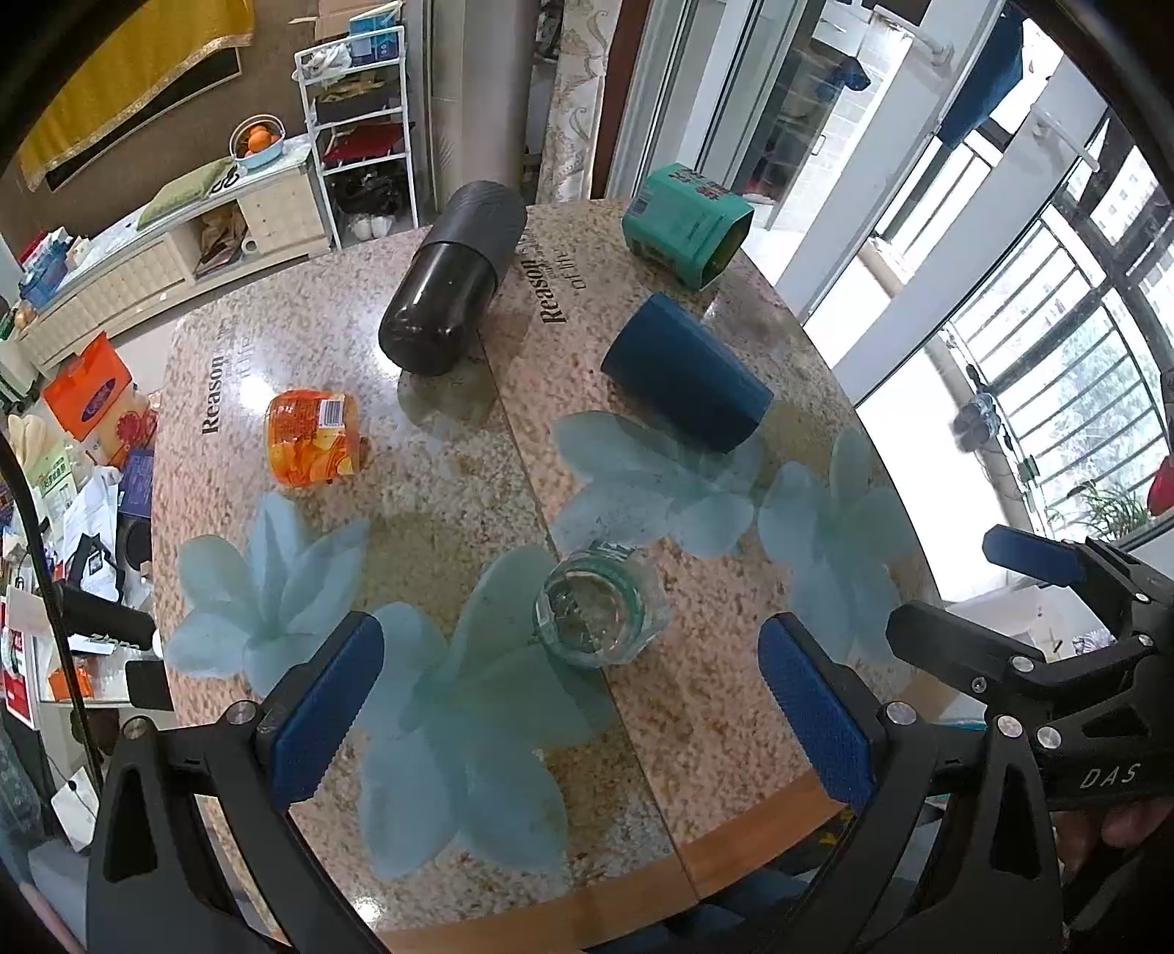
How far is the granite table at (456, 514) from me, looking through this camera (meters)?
0.294 meters.
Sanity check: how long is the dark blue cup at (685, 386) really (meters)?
0.115 meters.
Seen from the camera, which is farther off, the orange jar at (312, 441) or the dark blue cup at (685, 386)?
The dark blue cup.
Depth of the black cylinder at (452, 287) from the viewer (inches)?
11.4 inches.
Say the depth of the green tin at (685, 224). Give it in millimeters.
338 millimeters.
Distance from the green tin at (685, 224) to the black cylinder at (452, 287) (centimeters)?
20.8 centimeters.
